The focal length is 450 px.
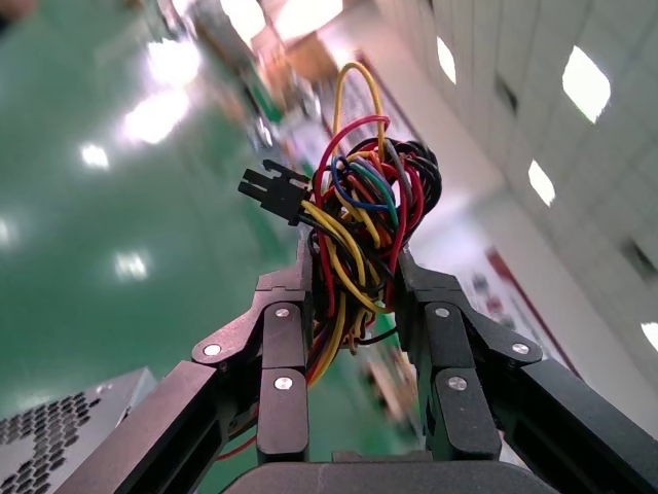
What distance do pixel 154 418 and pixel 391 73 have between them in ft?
23.015

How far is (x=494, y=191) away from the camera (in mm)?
5939

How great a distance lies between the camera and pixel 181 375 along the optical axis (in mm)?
95

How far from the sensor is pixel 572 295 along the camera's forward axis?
5.487 meters

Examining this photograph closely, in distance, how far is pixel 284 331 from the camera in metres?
0.109

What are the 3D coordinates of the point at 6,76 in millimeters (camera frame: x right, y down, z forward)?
(-1597, -843, 2189)

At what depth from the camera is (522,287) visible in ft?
18.350

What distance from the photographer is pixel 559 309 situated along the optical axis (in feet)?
17.948

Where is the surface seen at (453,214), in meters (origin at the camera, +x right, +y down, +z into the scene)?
(1.649, -0.427, 5.960)

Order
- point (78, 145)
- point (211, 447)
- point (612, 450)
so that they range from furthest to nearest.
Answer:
point (78, 145) > point (211, 447) > point (612, 450)

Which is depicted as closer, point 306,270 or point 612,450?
point 612,450

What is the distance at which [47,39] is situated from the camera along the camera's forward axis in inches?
106.01

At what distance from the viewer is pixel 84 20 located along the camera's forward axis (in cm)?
329.8

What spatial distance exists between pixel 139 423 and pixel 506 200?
6291 millimetres

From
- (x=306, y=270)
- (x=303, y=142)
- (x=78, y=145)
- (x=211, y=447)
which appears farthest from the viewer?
(x=303, y=142)

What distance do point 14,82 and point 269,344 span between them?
108.64 inches

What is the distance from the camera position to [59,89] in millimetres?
2544

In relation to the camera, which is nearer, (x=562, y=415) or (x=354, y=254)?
(x=562, y=415)

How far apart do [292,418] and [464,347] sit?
1.69 inches

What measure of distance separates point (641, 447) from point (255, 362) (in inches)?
3.14

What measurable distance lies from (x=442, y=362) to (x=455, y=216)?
609.7 cm

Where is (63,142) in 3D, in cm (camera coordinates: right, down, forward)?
(-139.3, -54.7, 232.3)
